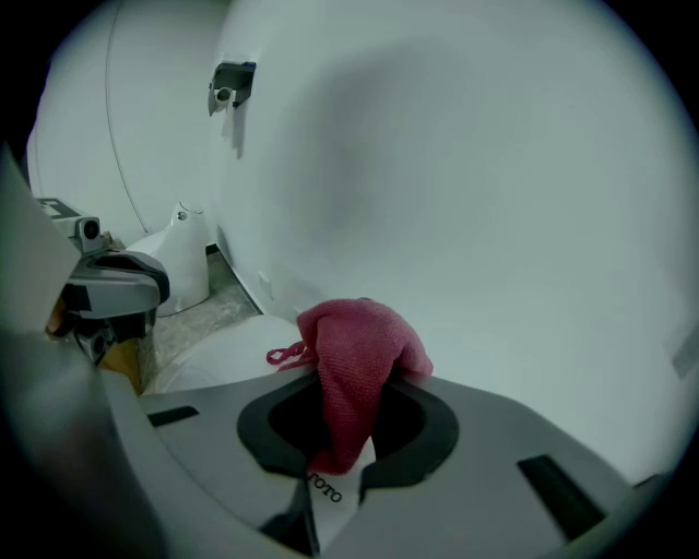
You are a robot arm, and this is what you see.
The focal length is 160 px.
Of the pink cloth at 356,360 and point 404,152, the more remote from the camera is point 404,152.
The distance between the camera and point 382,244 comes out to 22 cm.
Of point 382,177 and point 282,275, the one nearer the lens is point 382,177.
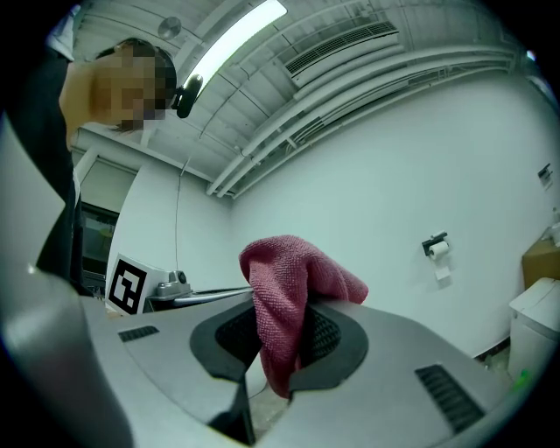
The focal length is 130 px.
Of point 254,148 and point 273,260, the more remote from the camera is point 254,148.
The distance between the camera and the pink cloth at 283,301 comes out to 7 cm.
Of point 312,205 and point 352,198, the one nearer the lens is point 352,198.
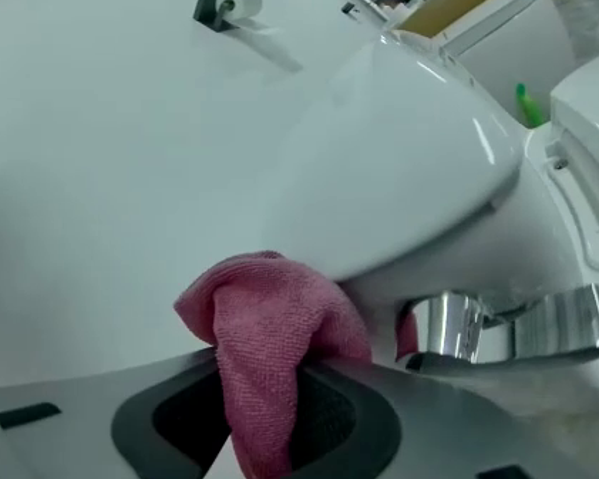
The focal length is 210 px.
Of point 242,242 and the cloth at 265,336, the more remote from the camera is point 242,242.
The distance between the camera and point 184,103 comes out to 32 cm.
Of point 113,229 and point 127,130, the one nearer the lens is point 113,229.
